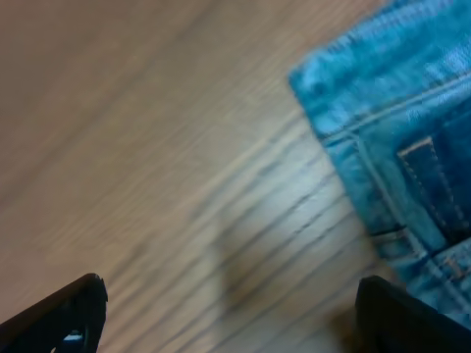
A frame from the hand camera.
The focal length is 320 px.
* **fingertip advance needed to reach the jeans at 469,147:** 44mm
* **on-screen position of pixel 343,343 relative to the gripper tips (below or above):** Below
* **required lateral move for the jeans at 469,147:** Right
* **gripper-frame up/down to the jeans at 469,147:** Up 30mm
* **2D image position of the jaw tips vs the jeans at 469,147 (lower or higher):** Lower
